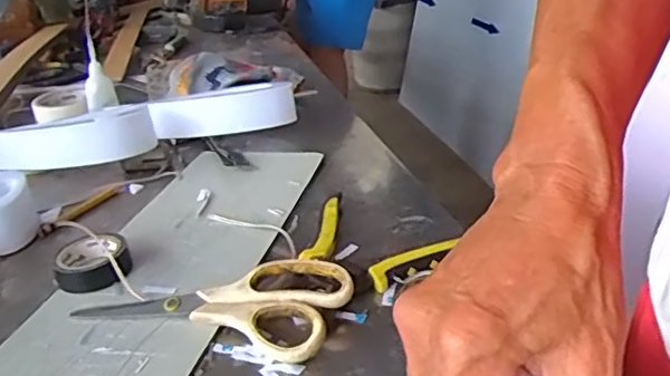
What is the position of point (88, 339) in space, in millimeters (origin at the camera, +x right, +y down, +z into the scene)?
(-161, 99, 410)

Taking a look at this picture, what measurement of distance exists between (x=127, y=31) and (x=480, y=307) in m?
1.134

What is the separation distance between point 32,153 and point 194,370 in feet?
1.453

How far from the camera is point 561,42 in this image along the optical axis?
306 mm

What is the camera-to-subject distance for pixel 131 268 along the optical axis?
0.475 m

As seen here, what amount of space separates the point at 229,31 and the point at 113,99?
18.45 inches

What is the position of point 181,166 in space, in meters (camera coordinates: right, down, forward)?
(-0.165, -0.023, 0.671)

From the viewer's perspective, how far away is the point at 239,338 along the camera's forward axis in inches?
16.22

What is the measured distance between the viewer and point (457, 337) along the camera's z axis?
23.2cm

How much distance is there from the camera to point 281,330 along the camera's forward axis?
411 mm

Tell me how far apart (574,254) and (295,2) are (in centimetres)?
172.6

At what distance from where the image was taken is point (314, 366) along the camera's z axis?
385mm

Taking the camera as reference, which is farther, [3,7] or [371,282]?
[3,7]

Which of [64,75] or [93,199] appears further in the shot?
[64,75]

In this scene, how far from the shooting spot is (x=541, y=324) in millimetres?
237

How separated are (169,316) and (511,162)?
25.0 centimetres

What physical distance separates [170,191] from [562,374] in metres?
0.444

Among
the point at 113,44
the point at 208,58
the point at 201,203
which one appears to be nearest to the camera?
the point at 201,203

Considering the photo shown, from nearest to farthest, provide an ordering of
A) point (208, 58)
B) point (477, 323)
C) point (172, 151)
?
point (477, 323) → point (172, 151) → point (208, 58)

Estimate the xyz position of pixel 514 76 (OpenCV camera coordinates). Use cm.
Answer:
(62.2, -39.1, 226.0)

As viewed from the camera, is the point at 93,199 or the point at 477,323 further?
the point at 93,199

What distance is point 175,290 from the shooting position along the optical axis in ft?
1.486

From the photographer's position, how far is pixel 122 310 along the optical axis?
42.9 centimetres
